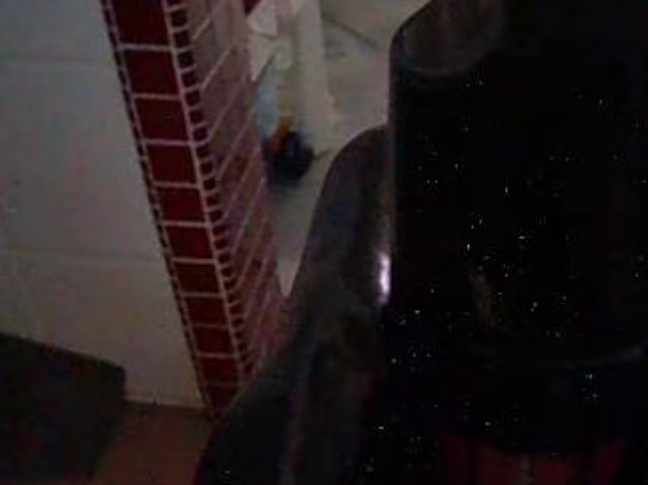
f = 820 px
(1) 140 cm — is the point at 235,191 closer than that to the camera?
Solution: Yes.
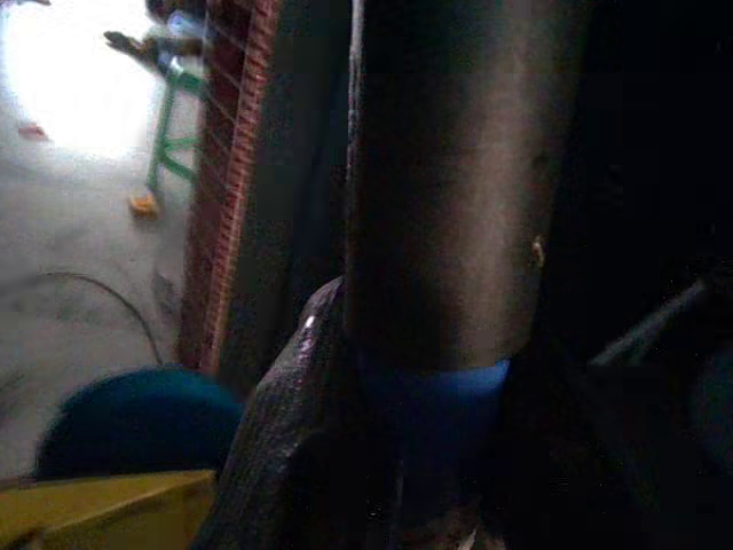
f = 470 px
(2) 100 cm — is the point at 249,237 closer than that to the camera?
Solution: Yes.
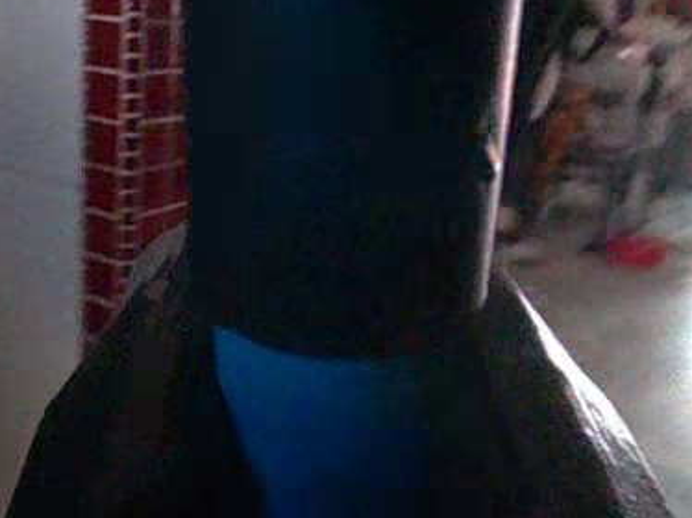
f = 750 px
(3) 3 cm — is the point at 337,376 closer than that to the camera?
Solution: No.
